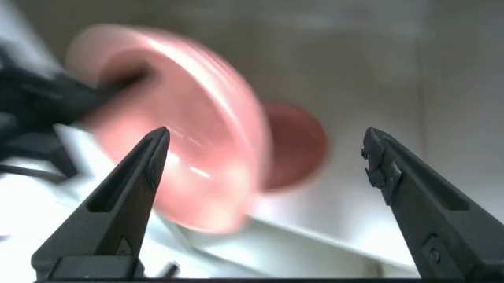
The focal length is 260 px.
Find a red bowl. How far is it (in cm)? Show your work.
Position in the image: (298, 148)
Edges: (274, 147), (328, 146)
Size in pixels = √((328 - 274)² + (147 - 146)²) = 54 px
Actual size ≈ 7.7 cm
Distance from the camera = focal length × actual size / size in pixels = 260 × 7.7 / 54 = 37.1 cm
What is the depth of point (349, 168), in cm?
33.5
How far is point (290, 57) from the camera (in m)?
0.489
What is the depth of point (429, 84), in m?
0.383
